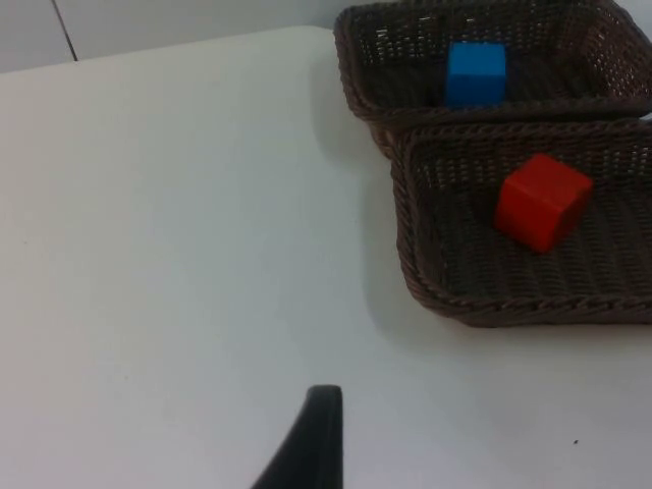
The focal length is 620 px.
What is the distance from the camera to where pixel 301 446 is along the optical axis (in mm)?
89

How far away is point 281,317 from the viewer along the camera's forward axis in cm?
47.6

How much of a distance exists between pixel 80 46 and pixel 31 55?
5.4 centimetres

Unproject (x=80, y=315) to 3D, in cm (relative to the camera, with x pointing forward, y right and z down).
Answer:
(48.2, -19.1, 4.6)

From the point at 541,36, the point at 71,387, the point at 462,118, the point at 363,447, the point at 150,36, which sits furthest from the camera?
the point at 150,36

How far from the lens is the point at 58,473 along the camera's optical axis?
1.320 feet

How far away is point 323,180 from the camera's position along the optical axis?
57.4cm

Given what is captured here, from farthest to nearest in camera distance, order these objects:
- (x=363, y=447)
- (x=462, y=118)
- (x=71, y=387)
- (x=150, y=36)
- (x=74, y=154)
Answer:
1. (x=150, y=36)
2. (x=74, y=154)
3. (x=462, y=118)
4. (x=71, y=387)
5. (x=363, y=447)

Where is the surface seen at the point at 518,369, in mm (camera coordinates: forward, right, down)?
(444, 133, 80)

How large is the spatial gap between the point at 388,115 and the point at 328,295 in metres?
0.160

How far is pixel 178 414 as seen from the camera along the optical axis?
1.401 ft

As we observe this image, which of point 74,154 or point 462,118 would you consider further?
point 74,154

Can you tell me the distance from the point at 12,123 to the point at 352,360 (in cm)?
43.9

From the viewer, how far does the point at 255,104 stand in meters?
0.651

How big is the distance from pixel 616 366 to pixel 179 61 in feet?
1.775

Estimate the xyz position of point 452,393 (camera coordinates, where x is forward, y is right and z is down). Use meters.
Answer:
(0.432, 0.085, 0.095)

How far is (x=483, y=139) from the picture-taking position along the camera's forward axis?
52.0 cm

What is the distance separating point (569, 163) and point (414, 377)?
233mm

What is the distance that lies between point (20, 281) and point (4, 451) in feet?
0.478

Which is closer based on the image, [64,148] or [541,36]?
[64,148]

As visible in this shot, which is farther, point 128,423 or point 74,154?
point 74,154

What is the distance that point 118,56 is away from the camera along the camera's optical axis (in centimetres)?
71.4

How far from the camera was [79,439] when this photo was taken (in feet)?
1.368
